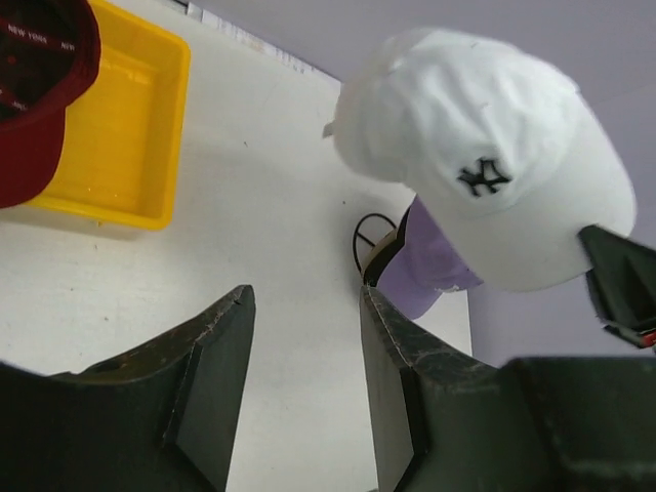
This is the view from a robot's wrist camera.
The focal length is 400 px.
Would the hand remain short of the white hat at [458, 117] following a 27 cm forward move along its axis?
No.

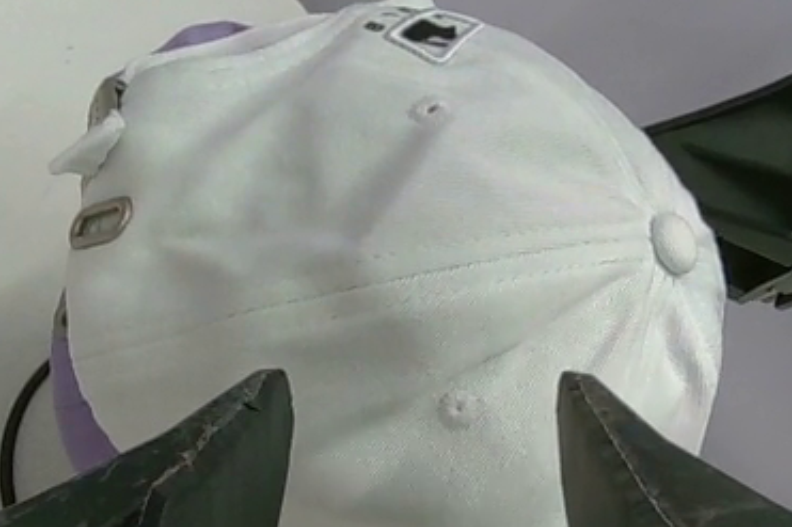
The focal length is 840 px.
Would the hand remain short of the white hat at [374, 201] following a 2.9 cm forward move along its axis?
Yes.

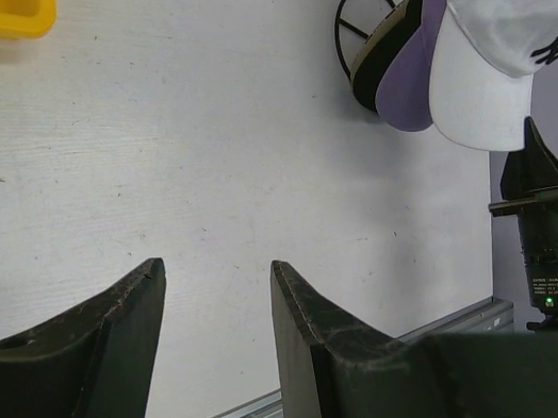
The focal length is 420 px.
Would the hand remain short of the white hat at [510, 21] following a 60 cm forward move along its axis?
No.

